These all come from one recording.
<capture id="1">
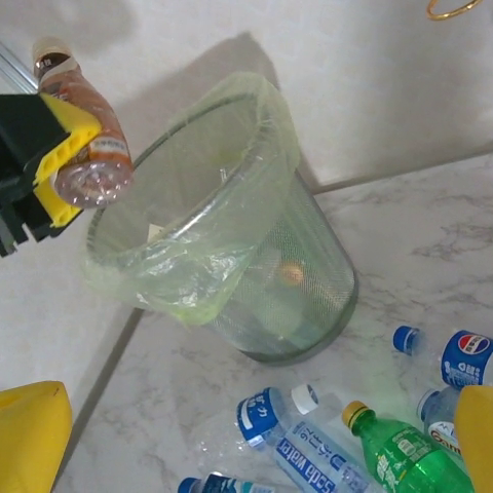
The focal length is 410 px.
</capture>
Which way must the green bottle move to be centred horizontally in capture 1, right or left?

left

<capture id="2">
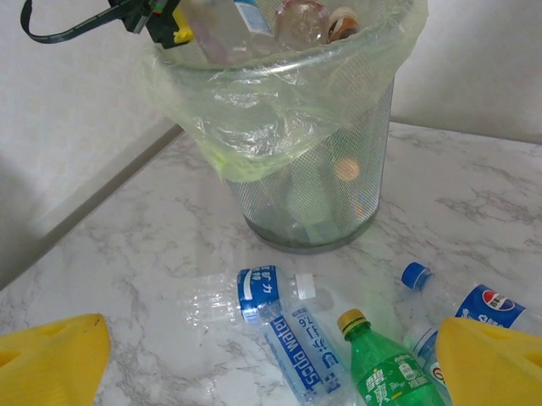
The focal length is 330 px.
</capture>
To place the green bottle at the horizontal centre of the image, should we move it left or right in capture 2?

left

